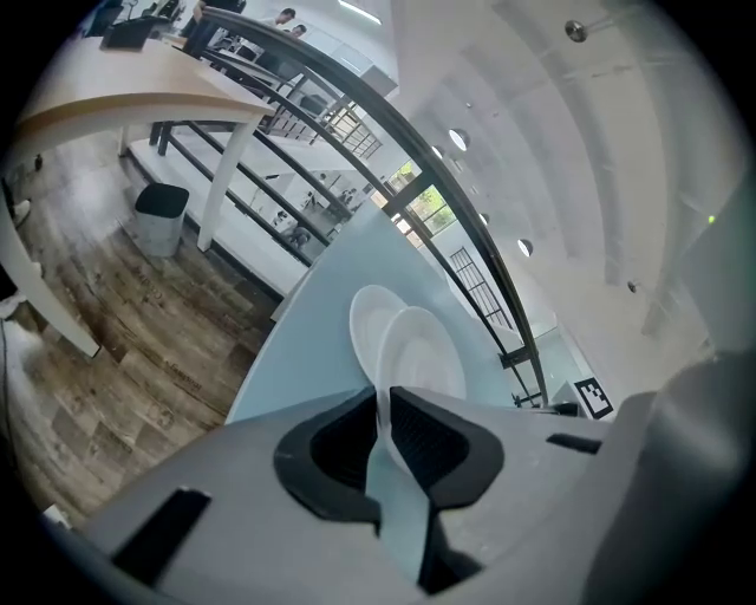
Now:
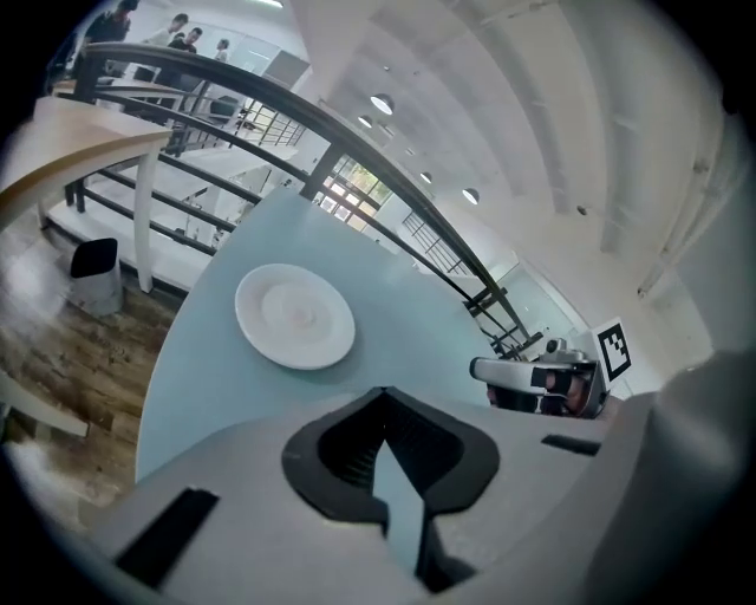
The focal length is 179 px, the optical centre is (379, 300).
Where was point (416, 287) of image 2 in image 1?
[467, 330]
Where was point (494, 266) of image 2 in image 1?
[532, 324]
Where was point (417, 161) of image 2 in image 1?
[479, 201]
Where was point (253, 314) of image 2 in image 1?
[358, 328]
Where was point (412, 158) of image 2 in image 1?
[475, 197]
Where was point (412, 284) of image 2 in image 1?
[465, 326]
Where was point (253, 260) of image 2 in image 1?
[354, 268]
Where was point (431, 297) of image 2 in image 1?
[477, 343]
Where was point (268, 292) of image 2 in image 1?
[369, 307]
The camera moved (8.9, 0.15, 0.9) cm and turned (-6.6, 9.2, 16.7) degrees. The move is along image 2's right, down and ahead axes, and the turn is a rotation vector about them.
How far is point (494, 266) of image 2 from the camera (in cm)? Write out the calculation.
Same point in image 1: (532, 324)
Lens distortion: too large to triangulate
Depth by eye ≈ 467.6 cm
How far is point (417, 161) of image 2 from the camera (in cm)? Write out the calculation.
Same point in image 1: (479, 201)
Lens distortion: too large to triangulate
Depth by eye ≈ 516.9 cm
